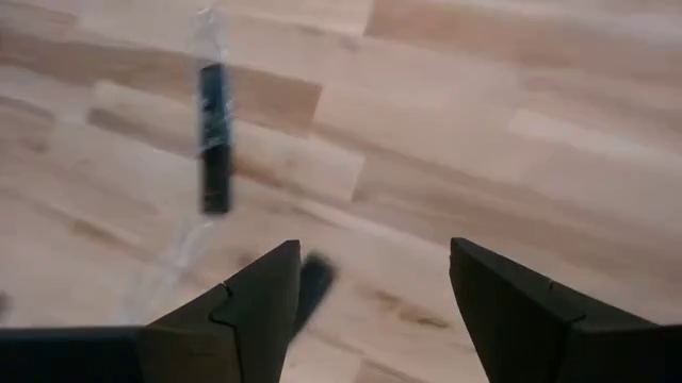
### What's the depth of the point at (x=136, y=79) in this frame?
322 millimetres

### In terms of distance to the camera, which is greater: the point at (x=260, y=79) or the point at (x=620, y=67)?
the point at (x=260, y=79)

### Can you tell how far the point at (x=601, y=115) is from the camera?
219 millimetres

